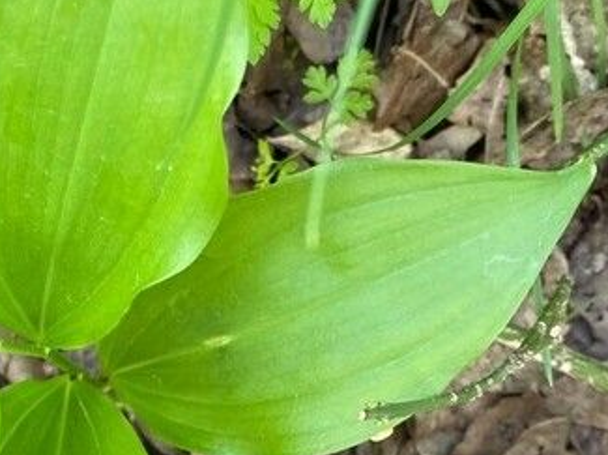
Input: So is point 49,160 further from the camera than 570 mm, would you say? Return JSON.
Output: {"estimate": false}
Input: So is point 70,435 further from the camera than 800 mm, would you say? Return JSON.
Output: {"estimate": false}
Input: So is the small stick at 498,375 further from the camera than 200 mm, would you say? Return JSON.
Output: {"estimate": true}
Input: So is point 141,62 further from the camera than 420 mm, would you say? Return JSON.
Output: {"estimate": false}
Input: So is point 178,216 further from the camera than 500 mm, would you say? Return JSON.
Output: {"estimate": false}
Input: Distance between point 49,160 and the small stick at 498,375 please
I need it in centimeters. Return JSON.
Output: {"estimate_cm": 10.1}
